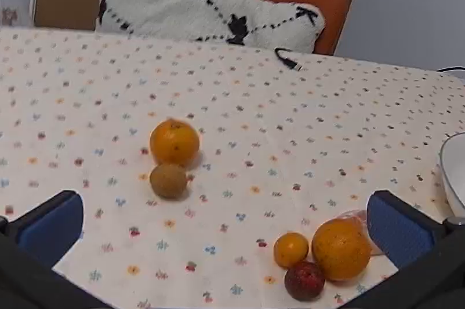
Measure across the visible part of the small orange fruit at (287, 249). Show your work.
Physical size ~ 2.4 cm
Endpoints: (273, 258), (306, 239)
Size in the image = sqrt((306 - 273)**2 + (258 - 239)**2) = 38 px
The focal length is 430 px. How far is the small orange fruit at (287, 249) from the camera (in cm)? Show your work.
Depth = focal length * physical size / size in the image = 430 * 2.4 / 38 = 27.2 cm
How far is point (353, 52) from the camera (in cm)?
177.2
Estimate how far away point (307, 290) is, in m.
0.236
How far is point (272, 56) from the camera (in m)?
0.542
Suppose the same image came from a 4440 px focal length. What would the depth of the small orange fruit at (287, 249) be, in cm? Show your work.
Depth = focal length * physical size / size in the image = 4440 * 2.4 / 38 = 280.4 cm
